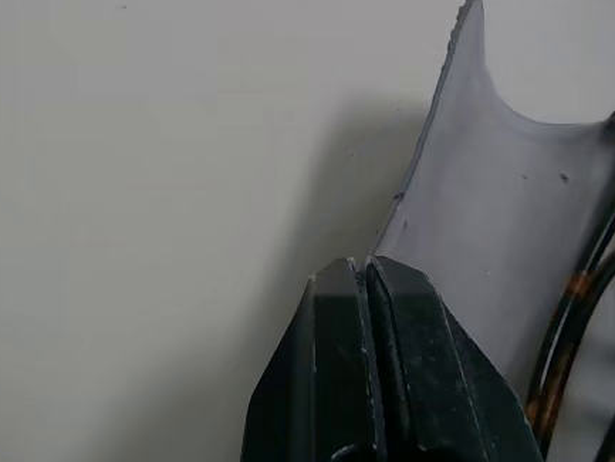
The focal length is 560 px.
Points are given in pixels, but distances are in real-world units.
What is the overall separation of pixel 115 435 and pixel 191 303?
0.035m

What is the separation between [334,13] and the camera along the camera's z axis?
185mm

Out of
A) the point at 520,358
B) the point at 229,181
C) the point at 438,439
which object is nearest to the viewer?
the point at 438,439

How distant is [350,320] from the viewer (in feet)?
0.240

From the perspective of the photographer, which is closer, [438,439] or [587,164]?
[438,439]

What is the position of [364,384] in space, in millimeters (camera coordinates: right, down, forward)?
(7, 18, 64)

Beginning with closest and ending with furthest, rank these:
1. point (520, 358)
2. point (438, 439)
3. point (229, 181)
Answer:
1. point (438, 439)
2. point (520, 358)
3. point (229, 181)

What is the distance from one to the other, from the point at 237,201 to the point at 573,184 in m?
0.089

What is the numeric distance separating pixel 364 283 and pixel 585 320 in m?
0.075

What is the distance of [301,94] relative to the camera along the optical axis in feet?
0.558

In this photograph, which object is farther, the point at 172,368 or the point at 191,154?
the point at 191,154

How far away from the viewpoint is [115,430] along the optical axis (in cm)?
12.6

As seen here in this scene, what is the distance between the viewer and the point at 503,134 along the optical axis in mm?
152

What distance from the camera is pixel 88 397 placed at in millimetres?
130

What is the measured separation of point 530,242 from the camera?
0.459 feet

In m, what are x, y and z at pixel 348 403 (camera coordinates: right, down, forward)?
(0.005, 0.019, 0.062)

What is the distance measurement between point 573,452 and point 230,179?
107 millimetres

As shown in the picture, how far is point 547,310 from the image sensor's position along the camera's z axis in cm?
13.3

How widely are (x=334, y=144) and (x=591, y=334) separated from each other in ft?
0.272

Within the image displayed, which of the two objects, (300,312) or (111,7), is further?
(111,7)

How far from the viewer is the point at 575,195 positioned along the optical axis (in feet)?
0.475

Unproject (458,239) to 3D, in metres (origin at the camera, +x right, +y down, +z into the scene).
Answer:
(0.037, 0.002, 0.138)
